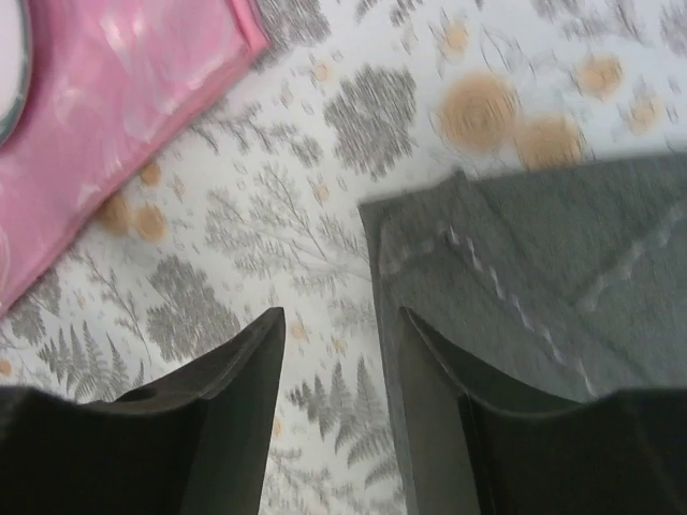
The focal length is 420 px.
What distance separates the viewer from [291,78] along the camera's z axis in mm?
262

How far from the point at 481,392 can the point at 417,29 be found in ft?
0.71

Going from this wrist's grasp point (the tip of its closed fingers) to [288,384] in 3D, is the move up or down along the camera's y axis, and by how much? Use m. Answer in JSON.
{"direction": "down", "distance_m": 0.069}

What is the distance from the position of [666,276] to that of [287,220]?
0.21 meters

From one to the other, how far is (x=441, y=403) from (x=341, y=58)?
8.76 inches

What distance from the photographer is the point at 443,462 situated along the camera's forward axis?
81 millimetres

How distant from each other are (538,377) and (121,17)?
1.176ft

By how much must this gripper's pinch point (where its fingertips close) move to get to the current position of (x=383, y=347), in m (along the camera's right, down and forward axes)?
(0.027, 0.035, 0.118)

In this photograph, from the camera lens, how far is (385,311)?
0.854 ft

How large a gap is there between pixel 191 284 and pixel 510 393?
28.8 cm

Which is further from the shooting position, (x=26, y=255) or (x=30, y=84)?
(x=26, y=255)

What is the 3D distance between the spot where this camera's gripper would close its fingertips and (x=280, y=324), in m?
0.02

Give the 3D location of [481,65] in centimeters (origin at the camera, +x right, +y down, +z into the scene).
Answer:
(7.2, -10.3, 21.9)

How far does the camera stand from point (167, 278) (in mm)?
331

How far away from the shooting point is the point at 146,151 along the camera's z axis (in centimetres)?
29.9

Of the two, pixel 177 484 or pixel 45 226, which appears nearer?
pixel 177 484

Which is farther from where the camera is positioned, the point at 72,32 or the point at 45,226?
the point at 45,226

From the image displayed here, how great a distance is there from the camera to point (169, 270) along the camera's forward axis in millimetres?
329

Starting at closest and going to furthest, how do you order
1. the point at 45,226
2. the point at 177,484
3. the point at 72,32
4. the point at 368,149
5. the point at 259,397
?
the point at 177,484 < the point at 259,397 < the point at 368,149 < the point at 72,32 < the point at 45,226

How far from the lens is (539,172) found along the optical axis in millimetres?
214

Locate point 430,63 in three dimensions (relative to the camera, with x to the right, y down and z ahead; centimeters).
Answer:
(4.8, -10.8, 22.9)

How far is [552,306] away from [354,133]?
0.15 m

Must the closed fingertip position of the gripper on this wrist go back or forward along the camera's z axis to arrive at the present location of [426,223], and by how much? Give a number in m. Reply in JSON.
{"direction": "forward", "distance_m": 0.090}

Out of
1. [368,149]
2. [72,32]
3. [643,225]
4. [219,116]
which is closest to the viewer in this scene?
[643,225]

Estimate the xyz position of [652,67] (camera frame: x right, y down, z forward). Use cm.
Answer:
(14.2, -9.0, 19.2)

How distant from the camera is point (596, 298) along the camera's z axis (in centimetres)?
21.1

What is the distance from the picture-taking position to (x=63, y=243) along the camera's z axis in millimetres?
352
